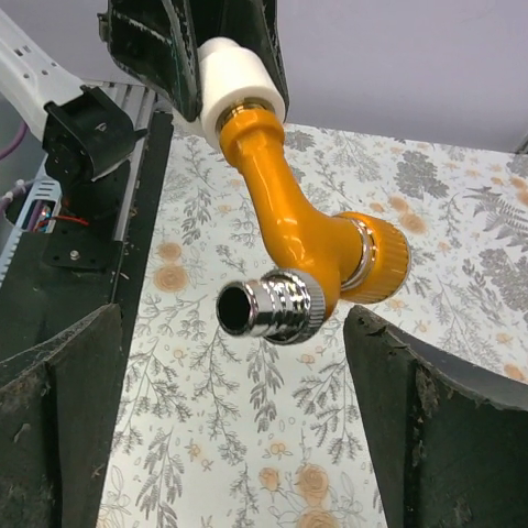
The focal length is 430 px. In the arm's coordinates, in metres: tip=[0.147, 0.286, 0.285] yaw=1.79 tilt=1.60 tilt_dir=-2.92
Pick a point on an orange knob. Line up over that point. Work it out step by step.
Orange knob: at (380, 275)
Spot straight below the gripper: (176, 501)
Gap right in the image ≈ 0.058 m
Gap up in the image ≈ 0.022 m
Image right, in the arm's axes = (cos(yaw), sin(yaw)) = (cos(1.79), sin(1.79)) = (-0.217, 0.976)
Image up, in the arm's axes = (-sin(yaw), cos(yaw)) = (-0.976, -0.217)
Move = gap right × image right + gap up × image up = 0.058 × (-0.217, 0.976) + 0.022 × (-0.976, -0.217) = (-0.034, 0.052) m
New position = tip + move = (0.147, 0.286) + (-0.034, 0.052) = (0.113, 0.338) m
Length of the move = √((-0.034)² + 0.052²) = 0.062 m
Already lined up (within 0.02 m)? 0.062 ≥ 0.02, so no
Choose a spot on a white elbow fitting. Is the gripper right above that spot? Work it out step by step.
White elbow fitting: at (235, 77)
Spot straight below the gripper: (176, 501)
Gap right in the image ≈ -0.005 m, ignoring height (the point only appears right of the landing spot because of the viewpoint)
Gap up in the image ≈ 0.088 m
Image right, in the arm's axes = (cos(yaw), sin(yaw)) = (cos(1.79), sin(1.79)) = (-0.217, 0.976)
Image up, in the arm's axes = (-sin(yaw), cos(yaw)) = (-0.976, -0.217)
Move = gap right × image right + gap up × image up = -0.005 × (-0.217, 0.976) + 0.088 × (-0.976, -0.217) = (-0.085, -0.024) m
New position = tip + move = (0.147, 0.286) + (-0.085, -0.024) = (0.062, 0.262) m
Length of the move = √((-0.085)² + (-0.024)²) = 0.088 m
Lined up (within 0.02 m)? 0.088 ≥ 0.02, so no
